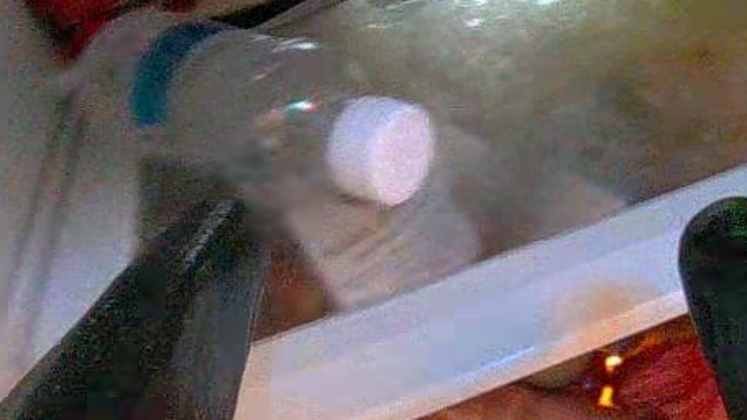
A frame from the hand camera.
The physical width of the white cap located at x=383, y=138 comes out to 28 mm.
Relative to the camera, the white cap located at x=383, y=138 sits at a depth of 175 mm.
